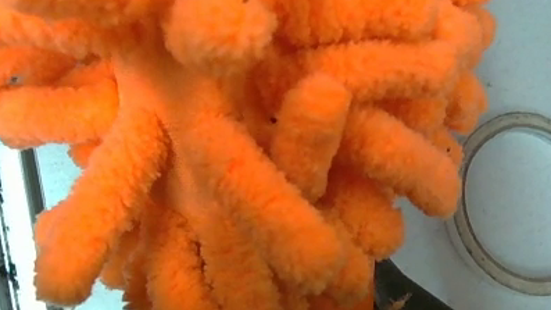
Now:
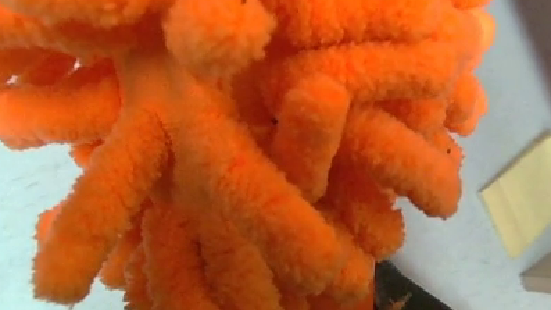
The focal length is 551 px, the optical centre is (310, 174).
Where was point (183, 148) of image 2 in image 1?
moved
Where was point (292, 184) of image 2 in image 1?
moved
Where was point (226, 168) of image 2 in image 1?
moved
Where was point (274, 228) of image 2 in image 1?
moved
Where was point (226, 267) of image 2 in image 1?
moved
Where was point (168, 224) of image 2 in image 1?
moved
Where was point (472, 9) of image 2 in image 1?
moved
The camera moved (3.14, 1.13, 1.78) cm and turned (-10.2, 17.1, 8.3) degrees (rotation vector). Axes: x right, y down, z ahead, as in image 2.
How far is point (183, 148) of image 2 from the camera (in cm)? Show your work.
In image 1: it moved, so can't triangulate
Estimated depth ≈ 7.2 cm
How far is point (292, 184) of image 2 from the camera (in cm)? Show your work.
In image 1: it moved, so can't triangulate
Estimated depth ≈ 7.4 cm
